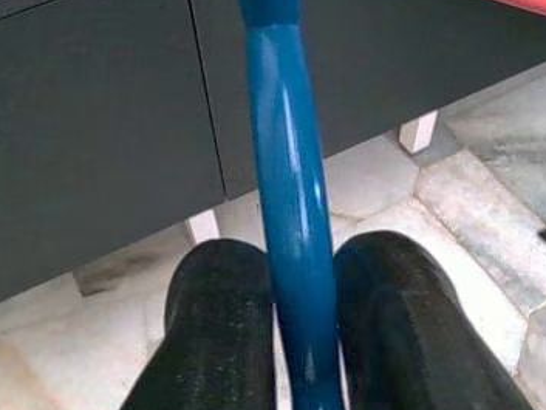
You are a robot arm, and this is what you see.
The surface at (531,109) has a depth from the camera of 107.8 cm.
When the surface at (361,220) and the surface at (327,314) are compared by distance to the camera, the closer is the surface at (327,314).
The surface at (299,166) appears at a camera distance of 9.3 cm.
Seen from the camera, the surface at (401,144) lies at a depth of 104.3 cm.
Comparing the surface at (296,376) with the surface at (200,406), the nearer to the camera is the surface at (200,406).
The surface at (531,109) lies at a distance from the surface at (401,144) of about 23.9 cm.
